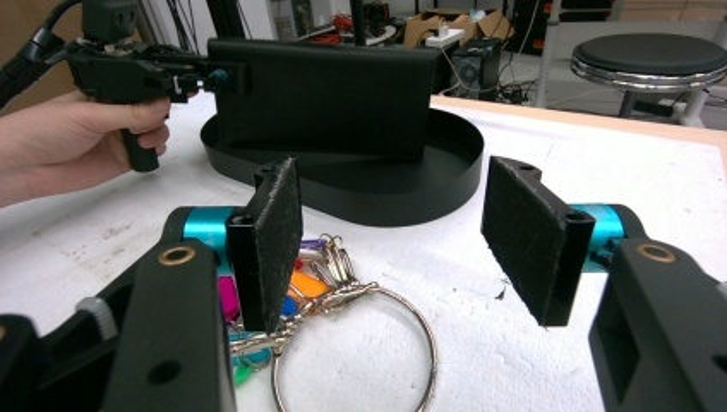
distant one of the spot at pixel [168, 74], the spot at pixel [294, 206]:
spot at pixel [168, 74]
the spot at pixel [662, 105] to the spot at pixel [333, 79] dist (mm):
1992
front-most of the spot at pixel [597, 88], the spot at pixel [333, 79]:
spot at pixel [333, 79]
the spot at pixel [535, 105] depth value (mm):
1721
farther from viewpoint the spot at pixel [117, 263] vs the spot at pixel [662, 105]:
spot at pixel [662, 105]
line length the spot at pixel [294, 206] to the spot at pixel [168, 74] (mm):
240
